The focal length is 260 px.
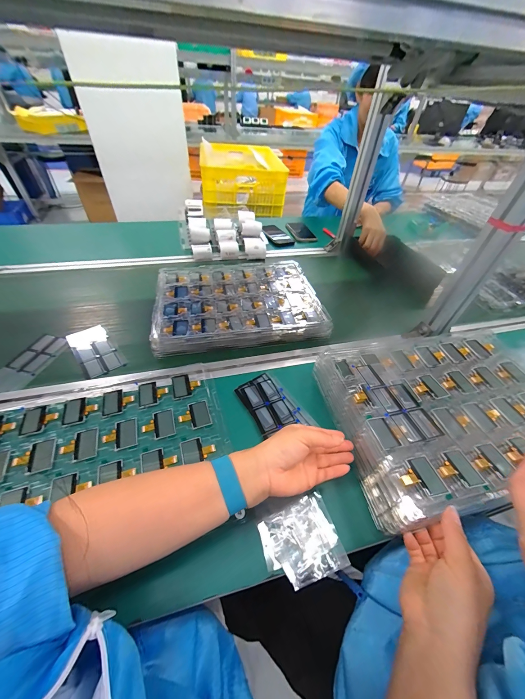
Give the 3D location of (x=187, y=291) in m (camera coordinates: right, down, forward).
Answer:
(-0.175, -0.136, 0.612)

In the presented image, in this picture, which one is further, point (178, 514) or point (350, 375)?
point (350, 375)

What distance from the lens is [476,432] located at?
37.5 centimetres

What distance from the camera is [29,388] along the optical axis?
0.447 metres

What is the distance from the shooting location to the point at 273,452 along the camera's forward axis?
0.289 meters

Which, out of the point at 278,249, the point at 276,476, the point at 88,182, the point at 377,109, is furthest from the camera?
the point at 88,182

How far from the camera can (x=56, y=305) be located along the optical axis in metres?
0.602

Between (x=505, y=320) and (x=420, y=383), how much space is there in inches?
17.28

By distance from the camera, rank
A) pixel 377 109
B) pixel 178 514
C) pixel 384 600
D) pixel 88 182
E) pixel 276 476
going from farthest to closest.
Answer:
pixel 88 182, pixel 377 109, pixel 384 600, pixel 276 476, pixel 178 514

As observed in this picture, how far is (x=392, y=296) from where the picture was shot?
28.05 inches

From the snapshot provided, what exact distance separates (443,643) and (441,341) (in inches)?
17.18

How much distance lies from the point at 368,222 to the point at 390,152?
519 mm

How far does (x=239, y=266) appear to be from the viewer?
685mm

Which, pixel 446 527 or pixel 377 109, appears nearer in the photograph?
pixel 446 527

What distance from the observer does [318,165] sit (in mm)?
921

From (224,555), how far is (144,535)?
12.1 cm

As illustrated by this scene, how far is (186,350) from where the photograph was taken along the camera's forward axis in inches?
20.06

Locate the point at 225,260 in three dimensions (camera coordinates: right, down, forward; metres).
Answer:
(-0.113, -0.270, 0.793)

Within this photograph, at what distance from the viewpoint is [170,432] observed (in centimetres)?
40.6

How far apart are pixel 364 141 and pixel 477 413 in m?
0.689

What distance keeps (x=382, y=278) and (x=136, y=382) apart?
812 millimetres

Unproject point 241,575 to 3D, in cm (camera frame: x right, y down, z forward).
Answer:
(-2.5, 25.9, 30.0)

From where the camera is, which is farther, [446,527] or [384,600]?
[384,600]
